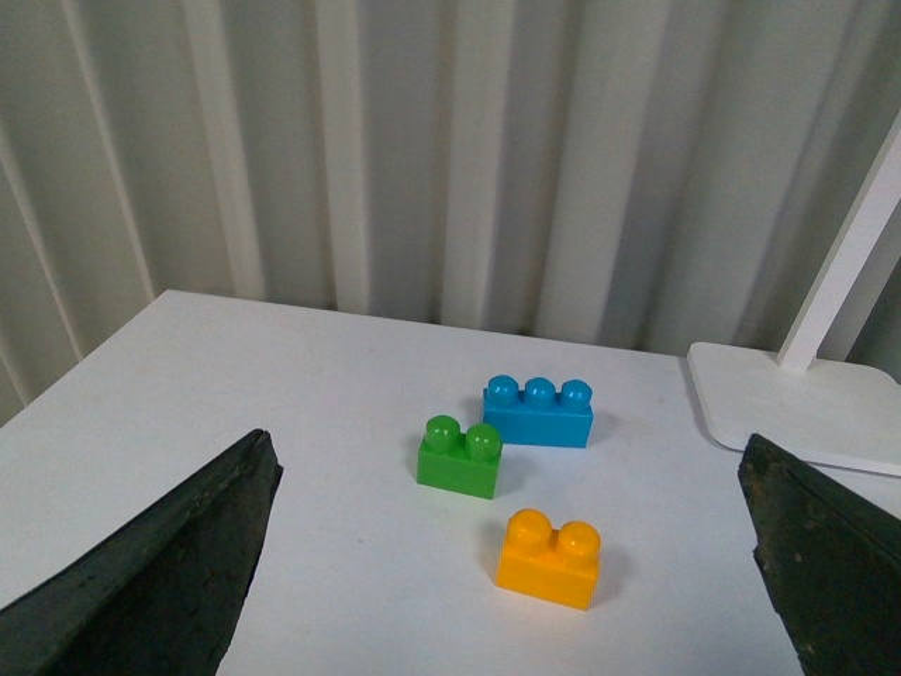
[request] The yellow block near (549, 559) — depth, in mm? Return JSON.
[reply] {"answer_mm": 361}
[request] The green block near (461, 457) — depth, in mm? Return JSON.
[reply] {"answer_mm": 436}
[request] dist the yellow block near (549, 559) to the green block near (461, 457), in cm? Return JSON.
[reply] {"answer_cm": 10.7}
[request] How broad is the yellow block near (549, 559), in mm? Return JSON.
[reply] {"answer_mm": 62}
